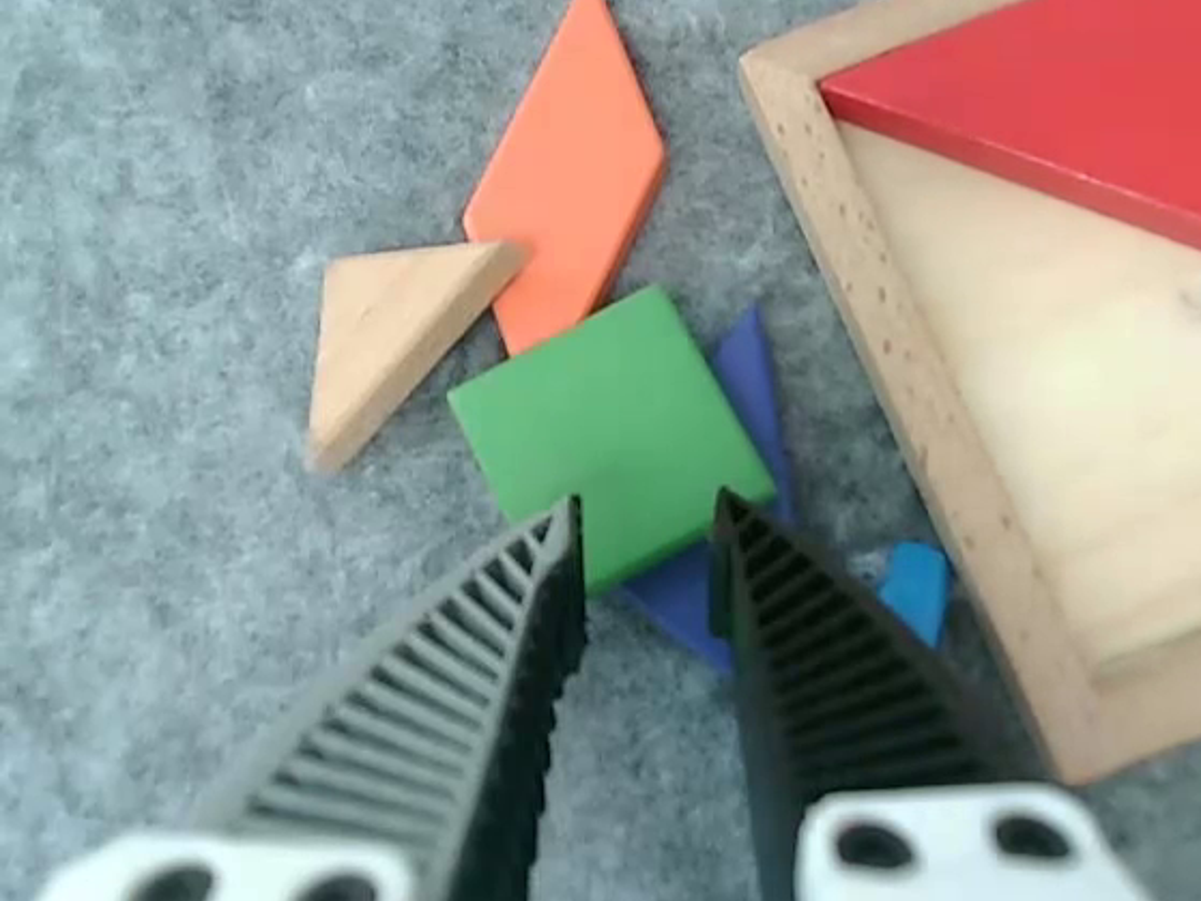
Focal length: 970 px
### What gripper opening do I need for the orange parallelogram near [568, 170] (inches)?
1

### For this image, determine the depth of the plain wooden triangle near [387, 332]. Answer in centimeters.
15

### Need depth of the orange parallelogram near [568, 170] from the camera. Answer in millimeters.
157

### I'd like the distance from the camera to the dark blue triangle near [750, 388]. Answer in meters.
0.15

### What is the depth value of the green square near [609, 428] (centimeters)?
14

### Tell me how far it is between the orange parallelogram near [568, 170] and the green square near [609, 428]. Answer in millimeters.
47

